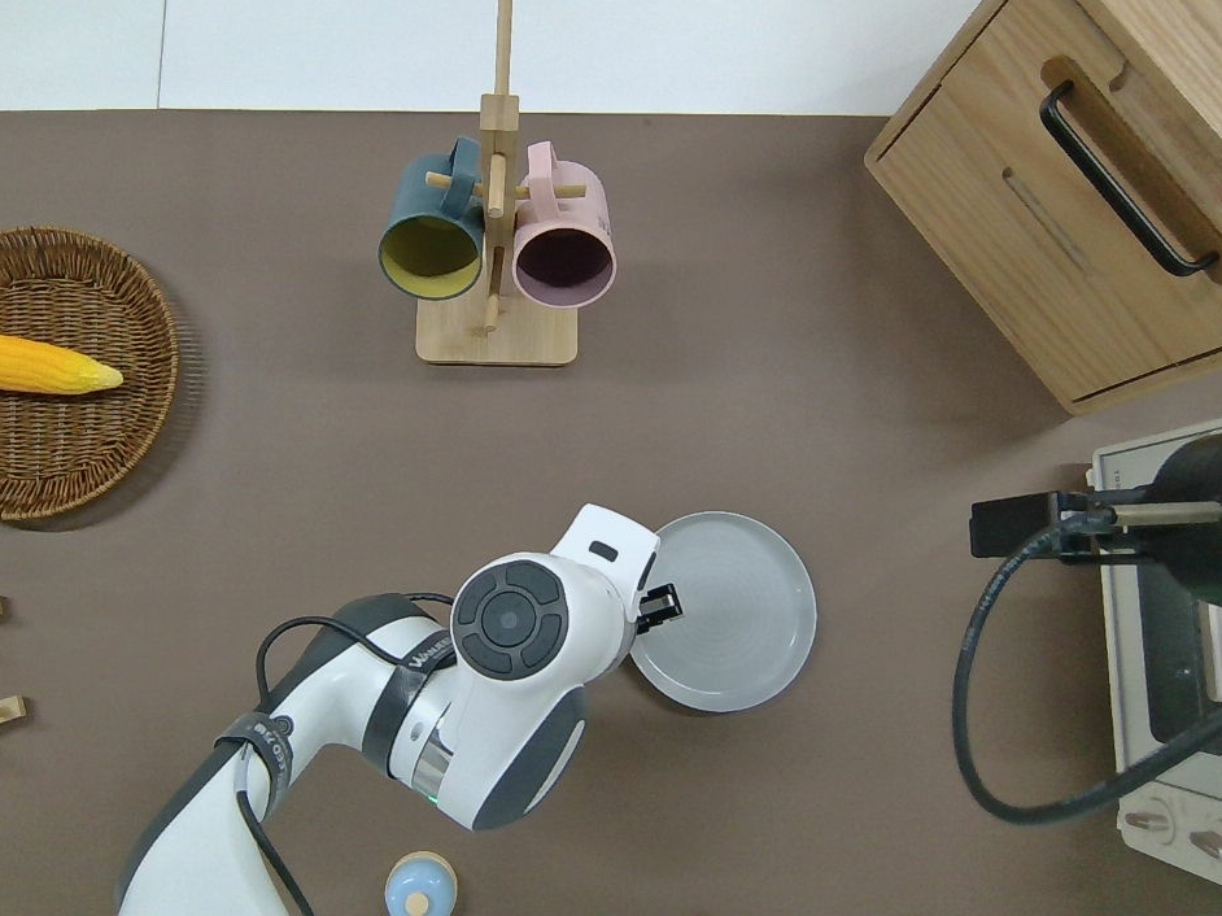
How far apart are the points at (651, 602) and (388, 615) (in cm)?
24.5
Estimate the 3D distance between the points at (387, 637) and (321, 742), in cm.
7.6
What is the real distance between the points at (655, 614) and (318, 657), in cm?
33.1
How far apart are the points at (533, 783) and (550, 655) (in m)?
0.091
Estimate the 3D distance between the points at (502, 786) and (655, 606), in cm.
24.9
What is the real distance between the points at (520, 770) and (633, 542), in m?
0.190
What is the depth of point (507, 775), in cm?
53.4
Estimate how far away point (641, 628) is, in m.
0.767
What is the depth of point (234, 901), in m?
0.416
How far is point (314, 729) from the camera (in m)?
0.543
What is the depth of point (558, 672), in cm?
52.0
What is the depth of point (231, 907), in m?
0.413
